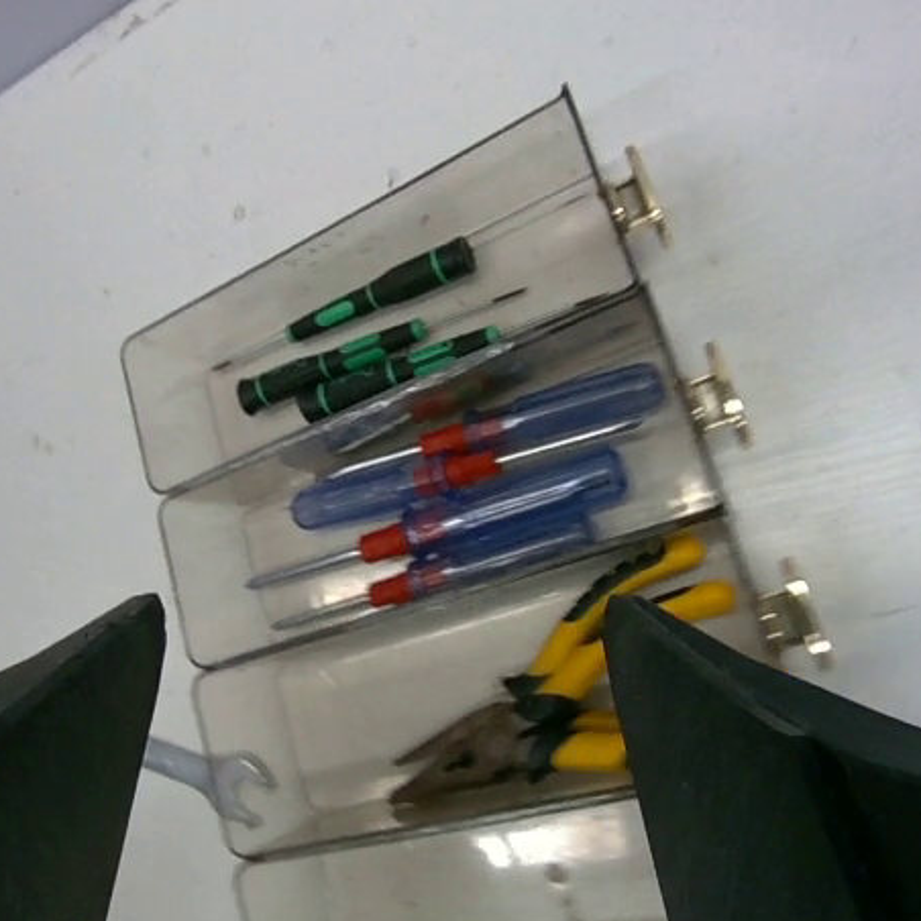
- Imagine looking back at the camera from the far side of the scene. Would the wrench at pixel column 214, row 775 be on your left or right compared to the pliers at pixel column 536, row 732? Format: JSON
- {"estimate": "right"}
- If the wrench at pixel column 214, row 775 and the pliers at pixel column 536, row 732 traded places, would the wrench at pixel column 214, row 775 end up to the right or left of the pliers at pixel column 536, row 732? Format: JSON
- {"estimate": "right"}
